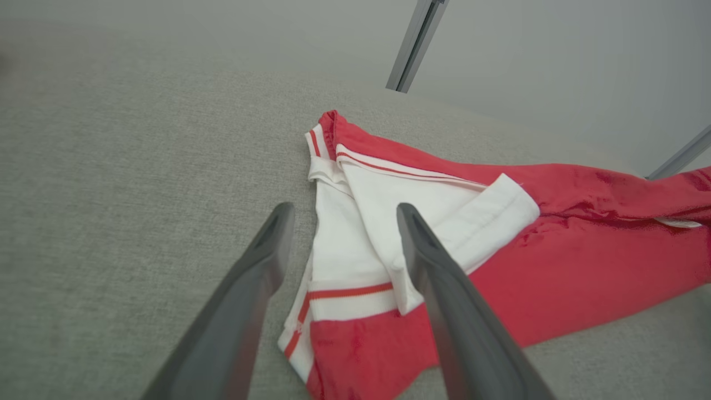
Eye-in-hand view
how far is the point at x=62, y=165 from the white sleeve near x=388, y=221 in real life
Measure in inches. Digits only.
7.9
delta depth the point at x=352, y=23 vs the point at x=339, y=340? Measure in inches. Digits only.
18.9
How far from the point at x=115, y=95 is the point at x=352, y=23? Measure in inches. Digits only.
21.0
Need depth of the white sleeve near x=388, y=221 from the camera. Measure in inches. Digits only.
7.0
